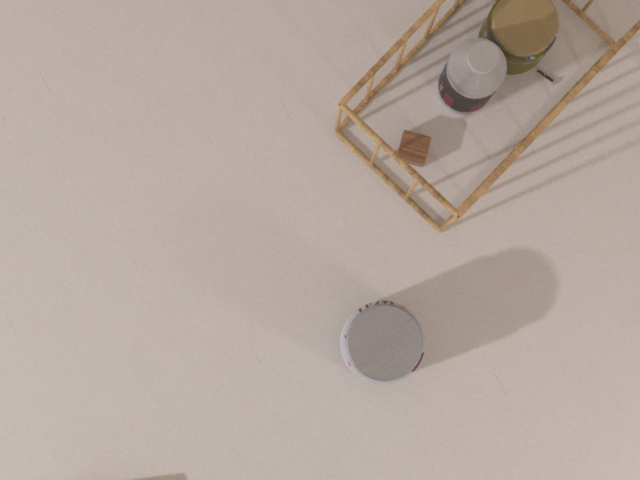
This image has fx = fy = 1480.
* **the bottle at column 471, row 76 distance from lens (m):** 1.4
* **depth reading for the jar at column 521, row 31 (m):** 1.5
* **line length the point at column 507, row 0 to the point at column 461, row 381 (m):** 0.4
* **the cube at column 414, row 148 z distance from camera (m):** 1.5
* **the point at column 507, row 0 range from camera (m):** 1.5
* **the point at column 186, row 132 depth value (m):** 1.6
